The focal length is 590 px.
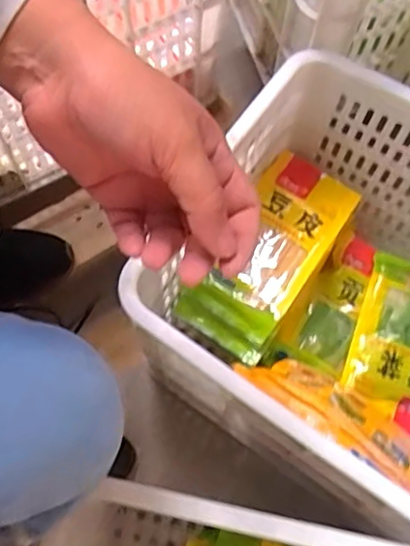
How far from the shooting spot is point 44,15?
232mm

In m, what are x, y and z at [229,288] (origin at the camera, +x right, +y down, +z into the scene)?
(0.027, 0.017, 0.685)

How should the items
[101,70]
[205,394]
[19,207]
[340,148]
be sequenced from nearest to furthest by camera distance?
[101,70] → [205,394] → [340,148] → [19,207]

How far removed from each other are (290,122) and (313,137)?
1.55 inches

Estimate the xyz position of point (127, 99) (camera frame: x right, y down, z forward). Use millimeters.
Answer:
(-32, -71, 232)

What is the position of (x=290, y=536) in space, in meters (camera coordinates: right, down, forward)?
(0.061, 0.193, 0.457)

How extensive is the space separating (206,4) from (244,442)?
0.521 meters

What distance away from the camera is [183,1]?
584 millimetres

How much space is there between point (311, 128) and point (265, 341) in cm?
26.1

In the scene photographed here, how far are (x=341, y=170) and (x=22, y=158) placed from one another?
39.7 cm

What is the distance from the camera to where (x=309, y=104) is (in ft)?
2.196

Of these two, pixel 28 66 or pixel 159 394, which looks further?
pixel 159 394

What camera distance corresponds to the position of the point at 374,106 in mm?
623

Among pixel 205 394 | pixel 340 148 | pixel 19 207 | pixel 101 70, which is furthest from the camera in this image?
pixel 19 207

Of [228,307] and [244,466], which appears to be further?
[244,466]

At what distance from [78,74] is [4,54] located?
3.8cm

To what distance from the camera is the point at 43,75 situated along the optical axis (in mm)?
239

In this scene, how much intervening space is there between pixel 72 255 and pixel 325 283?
1.077 feet

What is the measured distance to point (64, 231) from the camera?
704 mm

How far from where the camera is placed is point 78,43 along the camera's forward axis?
0.236 meters

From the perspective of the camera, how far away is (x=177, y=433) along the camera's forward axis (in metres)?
0.784

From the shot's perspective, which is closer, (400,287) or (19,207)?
(400,287)

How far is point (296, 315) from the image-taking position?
0.780 m
